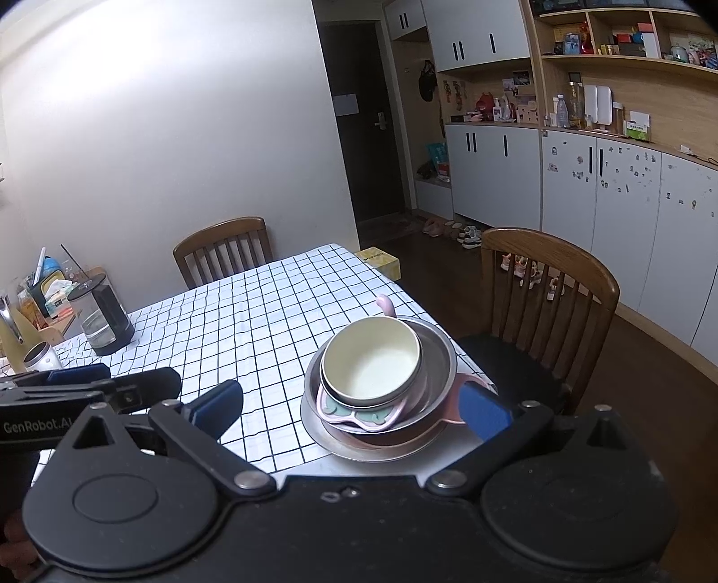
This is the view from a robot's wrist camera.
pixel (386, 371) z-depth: 15.2 inches
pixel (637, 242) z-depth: 48.9 inches
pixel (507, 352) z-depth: 36.4 inches
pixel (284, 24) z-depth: 43.8 inches
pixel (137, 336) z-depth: 29.3 inches
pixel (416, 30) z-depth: 82.9 inches
